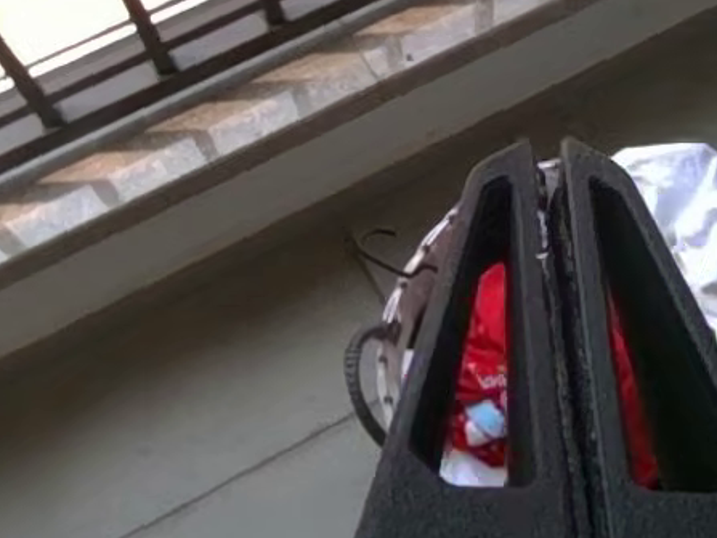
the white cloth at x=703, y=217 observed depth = 96 centimeters
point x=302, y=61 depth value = 121 centimeters
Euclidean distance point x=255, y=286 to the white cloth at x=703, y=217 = 65 centimeters
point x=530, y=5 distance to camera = 119 centimeters
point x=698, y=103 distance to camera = 142 centimeters
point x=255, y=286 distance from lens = 142 centimeters
